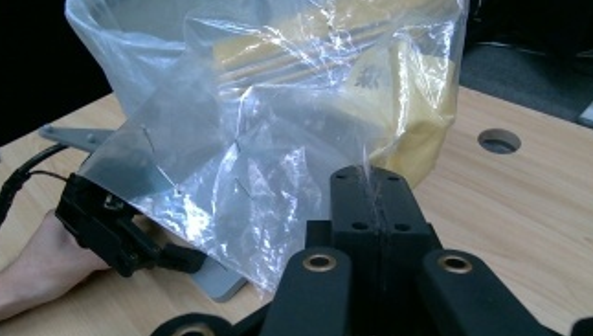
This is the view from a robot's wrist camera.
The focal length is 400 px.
Which is nearer to us in this shot, point (x=514, y=61) or point (x=131, y=331)?
=> Point (x=131, y=331) is closer.
Camera-to-point (x=568, y=305) range?
=> I'd estimate 0.31 m.
I need to know: is point (x=478, y=4) nearer the camera than point (x=564, y=116) is? Answer yes or no.
=> No.
which one is more distant point (x=509, y=18) or point (x=568, y=234)
=> Probably point (x=509, y=18).
How far is point (x=478, y=4) away from point (x=568, y=234)?
=> approx 1.65 m
